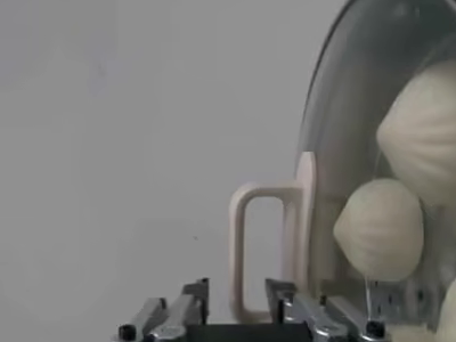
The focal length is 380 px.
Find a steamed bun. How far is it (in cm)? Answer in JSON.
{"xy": [380, 228], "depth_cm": 26.1}
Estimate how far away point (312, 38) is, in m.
0.491
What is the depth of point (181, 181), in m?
0.527
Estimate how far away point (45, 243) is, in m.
0.552
